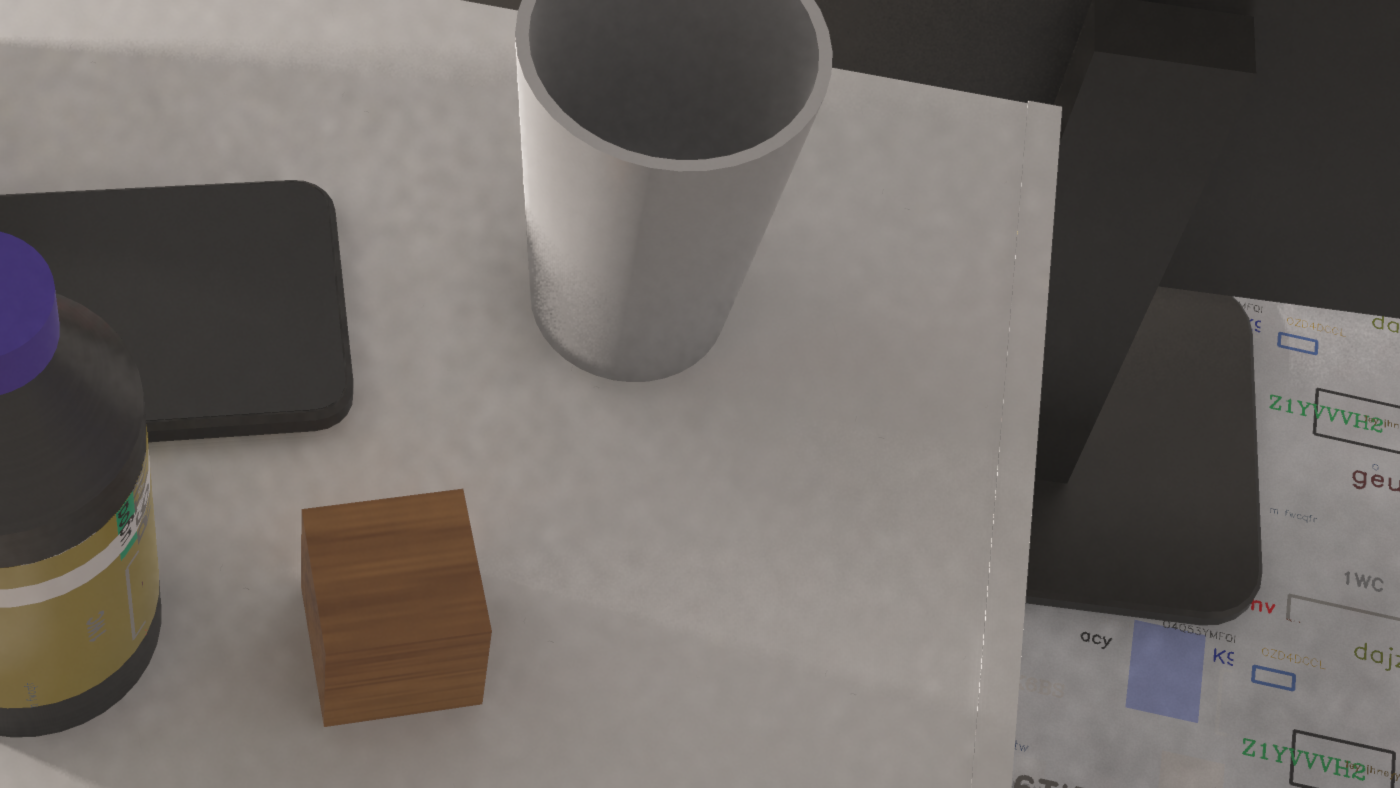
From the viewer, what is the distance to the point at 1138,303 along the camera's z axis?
3.414 feet

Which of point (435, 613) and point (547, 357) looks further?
point (547, 357)

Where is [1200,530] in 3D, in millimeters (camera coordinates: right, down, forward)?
(207, 56, 1147)

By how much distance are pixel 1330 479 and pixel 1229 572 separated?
76mm

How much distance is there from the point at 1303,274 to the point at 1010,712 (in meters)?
0.459

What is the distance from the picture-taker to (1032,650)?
1119mm

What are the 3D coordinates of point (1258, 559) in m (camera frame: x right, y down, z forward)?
(0.230, 0.068, 1.143)

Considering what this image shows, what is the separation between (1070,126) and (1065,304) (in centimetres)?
10.7

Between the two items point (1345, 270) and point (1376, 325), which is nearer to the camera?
point (1345, 270)

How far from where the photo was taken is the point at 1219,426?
1.176m

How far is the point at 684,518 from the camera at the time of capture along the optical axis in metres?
0.666

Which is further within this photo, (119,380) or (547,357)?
(547,357)

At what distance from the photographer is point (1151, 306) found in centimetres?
120.6

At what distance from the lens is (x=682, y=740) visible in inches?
24.97

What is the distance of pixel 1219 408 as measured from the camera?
1.181 m

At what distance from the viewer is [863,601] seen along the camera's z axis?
660 millimetres

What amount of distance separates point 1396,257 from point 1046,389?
143 millimetres

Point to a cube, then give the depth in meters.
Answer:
(394, 607), 0.603 meters
